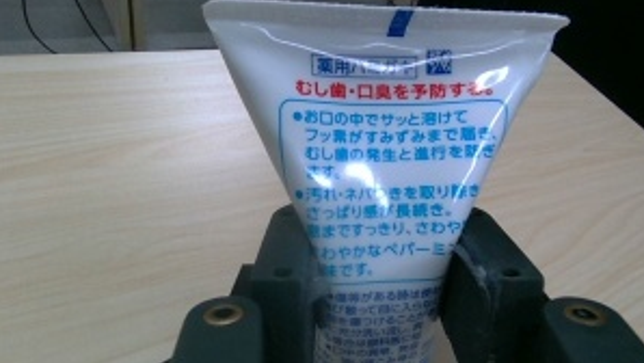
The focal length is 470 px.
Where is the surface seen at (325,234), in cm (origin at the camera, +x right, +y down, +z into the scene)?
(0.1, 1.0, 8.4)

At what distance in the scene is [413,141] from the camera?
0.083 meters

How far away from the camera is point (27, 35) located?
1283 millimetres

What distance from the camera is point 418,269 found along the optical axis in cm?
8.4

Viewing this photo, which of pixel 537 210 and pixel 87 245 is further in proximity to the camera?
pixel 537 210

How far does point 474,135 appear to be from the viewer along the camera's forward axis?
0.084 metres

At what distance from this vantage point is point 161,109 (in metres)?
0.316

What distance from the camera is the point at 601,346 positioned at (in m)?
0.061

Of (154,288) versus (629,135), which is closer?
(154,288)

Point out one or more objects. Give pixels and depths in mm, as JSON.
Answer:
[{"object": "toothpaste tube", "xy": [383, 156], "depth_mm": 83}]

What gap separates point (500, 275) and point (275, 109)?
4.7cm

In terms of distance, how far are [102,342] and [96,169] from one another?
4.17 inches

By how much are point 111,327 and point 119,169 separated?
0.099 m

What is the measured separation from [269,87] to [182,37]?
160.3 cm

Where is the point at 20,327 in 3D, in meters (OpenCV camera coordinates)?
(-0.129, 0.063, 0.199)

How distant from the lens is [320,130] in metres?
0.083

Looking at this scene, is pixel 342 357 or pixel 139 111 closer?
pixel 342 357

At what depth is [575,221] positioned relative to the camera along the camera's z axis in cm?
33.5
